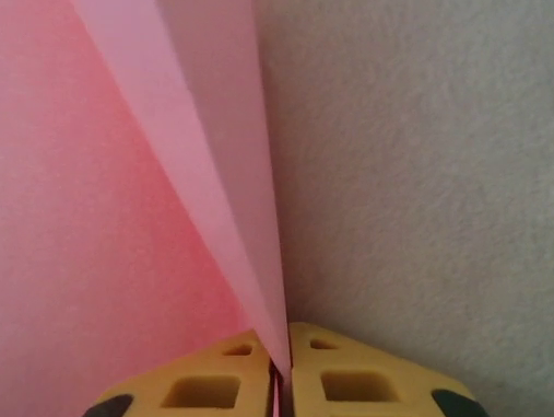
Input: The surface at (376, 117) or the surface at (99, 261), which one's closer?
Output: The surface at (376, 117), it seems.
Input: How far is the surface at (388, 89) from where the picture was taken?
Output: Roughly 7.1 centimeters from the viewpoint.
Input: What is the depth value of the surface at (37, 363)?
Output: Looks like 12.1 centimeters.
